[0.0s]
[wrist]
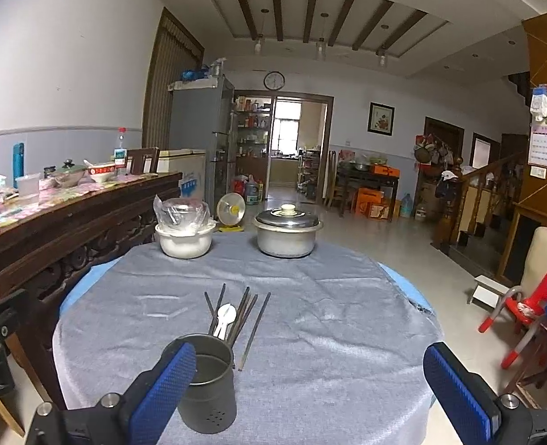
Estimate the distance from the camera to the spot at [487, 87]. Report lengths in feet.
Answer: 11.9 feet or so.
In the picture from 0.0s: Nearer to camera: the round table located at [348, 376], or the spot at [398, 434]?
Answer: Pretty sure it's the spot at [398, 434].
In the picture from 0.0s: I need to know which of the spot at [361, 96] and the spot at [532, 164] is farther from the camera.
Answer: Farther: the spot at [361, 96]
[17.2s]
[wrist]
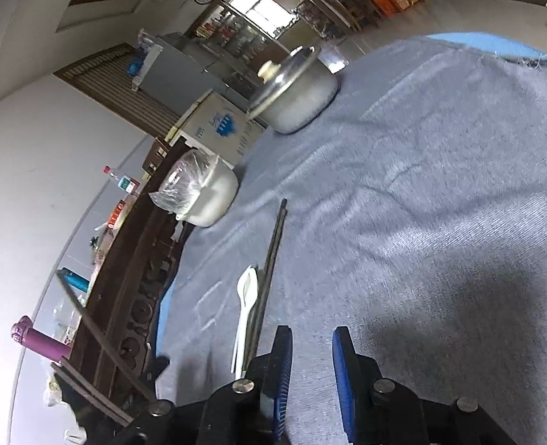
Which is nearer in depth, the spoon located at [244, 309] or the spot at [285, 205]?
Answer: The spoon located at [244, 309], I think.
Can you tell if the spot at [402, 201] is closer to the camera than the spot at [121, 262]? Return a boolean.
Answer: true
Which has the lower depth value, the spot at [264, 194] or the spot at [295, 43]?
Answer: The spot at [264, 194].
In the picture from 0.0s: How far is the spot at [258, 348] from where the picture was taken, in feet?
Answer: Maybe 1.4 feet.
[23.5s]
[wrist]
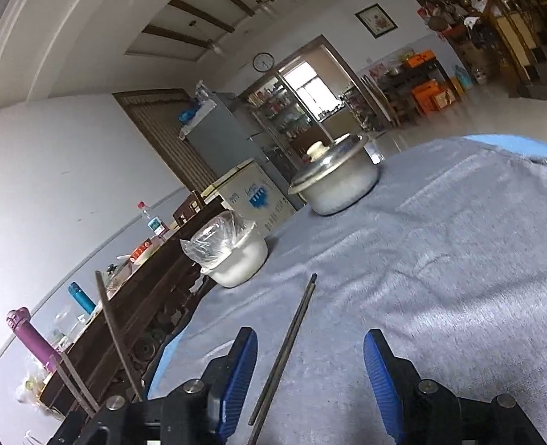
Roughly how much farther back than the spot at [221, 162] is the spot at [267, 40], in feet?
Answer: Depth difference is 2.7 feet.
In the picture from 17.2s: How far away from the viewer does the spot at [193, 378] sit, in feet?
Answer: I'd estimate 1.2 feet.
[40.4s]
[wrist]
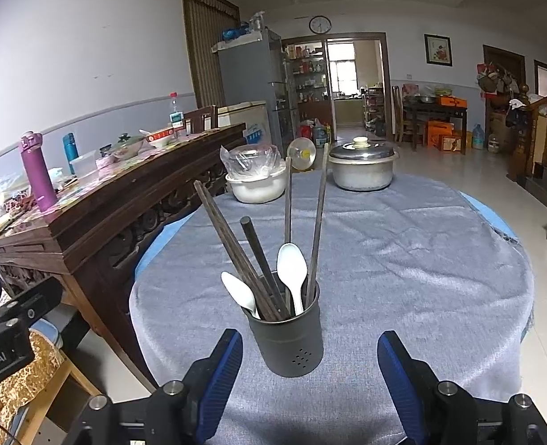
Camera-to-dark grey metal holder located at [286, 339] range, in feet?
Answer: The depth is 0.8 feet.
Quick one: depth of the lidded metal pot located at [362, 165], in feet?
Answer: It's about 2.3 feet away.
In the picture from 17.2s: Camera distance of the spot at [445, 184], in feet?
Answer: Roughly 0.6 feet.
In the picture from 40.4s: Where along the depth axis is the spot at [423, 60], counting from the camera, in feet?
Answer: Depth: 11.9 feet.
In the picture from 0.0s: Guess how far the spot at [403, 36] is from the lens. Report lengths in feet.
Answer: Roughly 9.3 feet.
